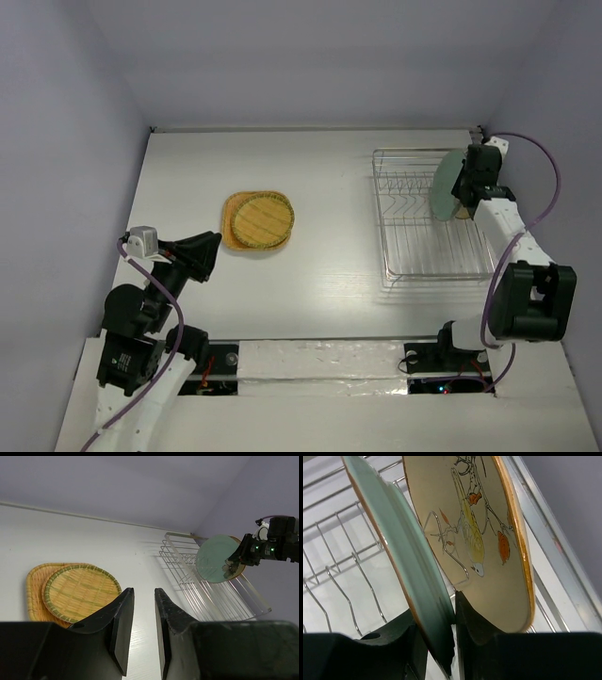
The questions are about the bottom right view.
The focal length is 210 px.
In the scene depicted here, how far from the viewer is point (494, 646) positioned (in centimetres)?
3.3

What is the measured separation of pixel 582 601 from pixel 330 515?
0.389 meters

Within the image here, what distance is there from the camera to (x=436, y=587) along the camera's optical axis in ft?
0.356

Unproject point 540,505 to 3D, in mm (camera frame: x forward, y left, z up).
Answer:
(313, -133, 95)

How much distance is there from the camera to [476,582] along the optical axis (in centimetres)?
20.8

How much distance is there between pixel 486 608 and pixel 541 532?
0.179m

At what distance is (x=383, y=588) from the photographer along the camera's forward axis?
294 millimetres

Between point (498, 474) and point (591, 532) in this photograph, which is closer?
point (498, 474)

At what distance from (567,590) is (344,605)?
324mm

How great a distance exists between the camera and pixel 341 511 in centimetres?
29.9

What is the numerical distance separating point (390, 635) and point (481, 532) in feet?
0.365

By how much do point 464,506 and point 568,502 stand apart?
191 millimetres

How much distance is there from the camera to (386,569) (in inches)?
11.67

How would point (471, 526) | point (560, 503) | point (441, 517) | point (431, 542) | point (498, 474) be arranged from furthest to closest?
point (560, 503) > point (431, 542) > point (441, 517) > point (471, 526) > point (498, 474)

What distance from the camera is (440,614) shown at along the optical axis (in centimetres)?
10.2

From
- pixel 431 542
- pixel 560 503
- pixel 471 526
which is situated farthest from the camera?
pixel 560 503

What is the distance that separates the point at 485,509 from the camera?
142 mm

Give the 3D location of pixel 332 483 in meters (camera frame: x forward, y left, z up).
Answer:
(0.302, 0.177, 0.125)

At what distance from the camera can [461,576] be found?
23.5 cm

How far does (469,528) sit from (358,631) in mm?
220

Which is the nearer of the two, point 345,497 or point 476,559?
point 476,559

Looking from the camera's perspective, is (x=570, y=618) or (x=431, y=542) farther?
(x=570, y=618)

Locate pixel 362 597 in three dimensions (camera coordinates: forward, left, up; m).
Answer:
(0.292, 0.128, -0.042)
